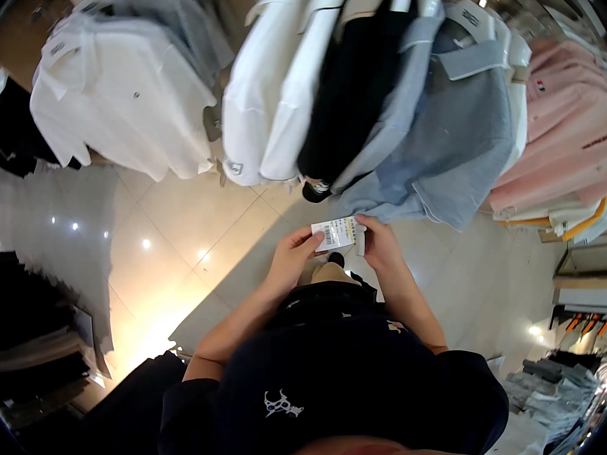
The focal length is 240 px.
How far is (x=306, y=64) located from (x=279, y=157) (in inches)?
7.04

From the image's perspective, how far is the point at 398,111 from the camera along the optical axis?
268mm

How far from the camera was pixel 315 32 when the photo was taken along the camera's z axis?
0.219m

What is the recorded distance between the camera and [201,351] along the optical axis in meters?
0.346

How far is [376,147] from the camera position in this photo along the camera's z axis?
0.329 meters

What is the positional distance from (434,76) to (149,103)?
62.6 cm

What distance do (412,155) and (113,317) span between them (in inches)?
74.24

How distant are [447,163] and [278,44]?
0.364 metres

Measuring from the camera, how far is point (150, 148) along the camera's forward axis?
62.5 cm

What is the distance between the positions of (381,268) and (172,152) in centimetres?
70.6

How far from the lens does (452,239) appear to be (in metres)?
1.385

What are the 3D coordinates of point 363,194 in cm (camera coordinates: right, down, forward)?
(11.1, -6.0, 43.2)

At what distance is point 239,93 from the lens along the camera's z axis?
0.841 ft

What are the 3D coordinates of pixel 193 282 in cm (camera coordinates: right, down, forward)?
(-64.6, 33.1, 128.1)

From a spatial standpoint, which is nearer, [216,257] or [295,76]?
[295,76]

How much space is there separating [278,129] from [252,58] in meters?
0.116

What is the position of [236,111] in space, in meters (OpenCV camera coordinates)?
(-0.090, -0.154, 0.283)

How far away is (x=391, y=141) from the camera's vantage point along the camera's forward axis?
1.028 ft

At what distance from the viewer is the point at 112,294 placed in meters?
1.204
